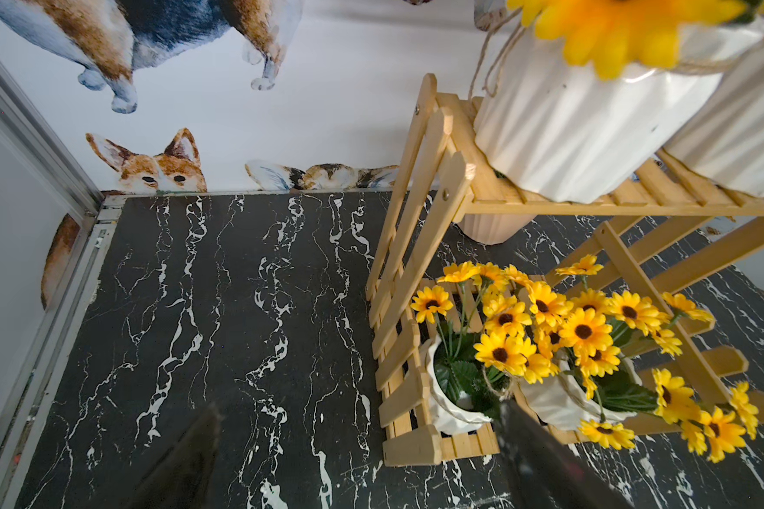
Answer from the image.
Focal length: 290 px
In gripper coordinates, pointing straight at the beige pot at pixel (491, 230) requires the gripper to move down.
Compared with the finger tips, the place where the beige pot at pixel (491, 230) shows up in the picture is higher.
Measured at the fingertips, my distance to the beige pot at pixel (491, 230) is 43.4 centimeters.
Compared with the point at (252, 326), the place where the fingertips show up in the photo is lower.
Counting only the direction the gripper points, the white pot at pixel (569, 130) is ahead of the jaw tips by 8.1 centimeters.
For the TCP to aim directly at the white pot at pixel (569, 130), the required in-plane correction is 9.7 centimeters right and 7.4 centimeters up.
